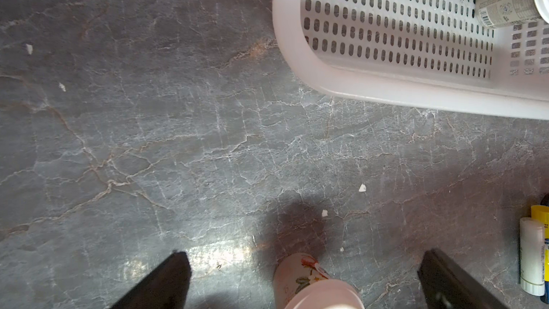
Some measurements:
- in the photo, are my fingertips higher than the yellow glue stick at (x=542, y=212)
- No.
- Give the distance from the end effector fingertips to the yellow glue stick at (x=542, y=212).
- The gap is 41.9 centimeters.
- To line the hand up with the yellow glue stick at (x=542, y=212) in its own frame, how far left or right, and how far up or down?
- Shift 33.4 centimeters to the right and 16.9 centimeters down.
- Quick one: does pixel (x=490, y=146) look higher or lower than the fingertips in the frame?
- In the frame, pixel (x=490, y=146) appears higher than the fingertips.
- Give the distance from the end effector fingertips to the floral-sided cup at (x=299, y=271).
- The gap is 13.1 centimeters.
